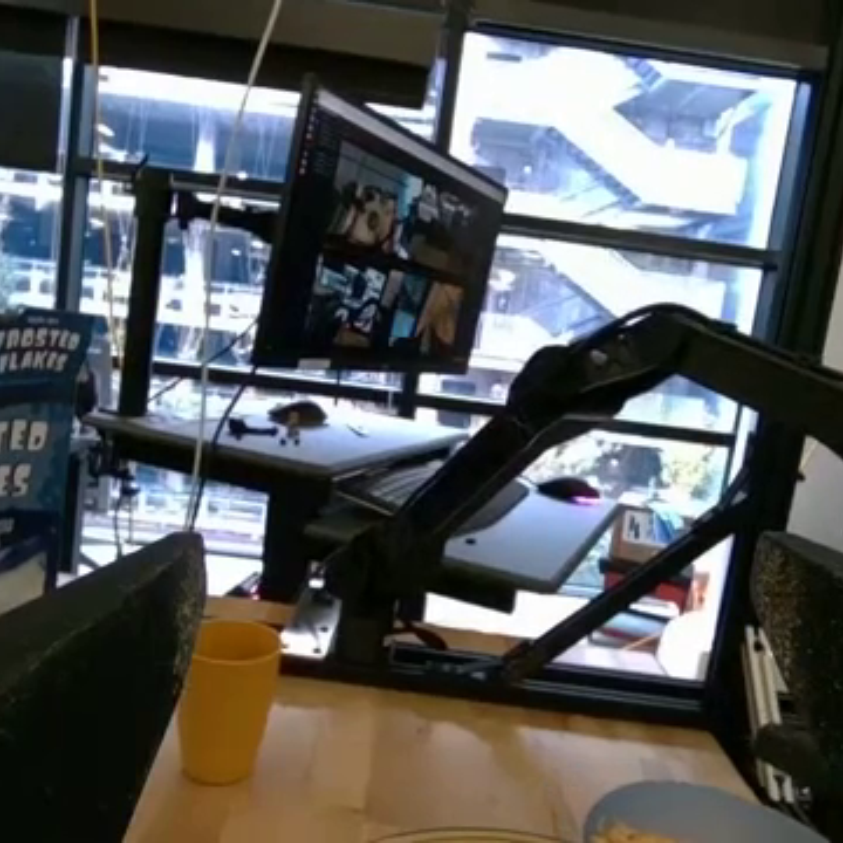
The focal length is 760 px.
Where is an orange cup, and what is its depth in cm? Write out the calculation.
Pixel: (235, 666)
Endpoints: (205, 784), (245, 625)
Apparent size = sqrt((245 - 205)^2 + (784 - 625)^2) = 164 px
Real size: about 11.8 cm
Depth = focal length * real size / apparent size = 760 * 11.8 / 164 = 54.7 cm
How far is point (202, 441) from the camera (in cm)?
113.9
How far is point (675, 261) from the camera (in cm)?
335.1
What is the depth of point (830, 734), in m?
0.09
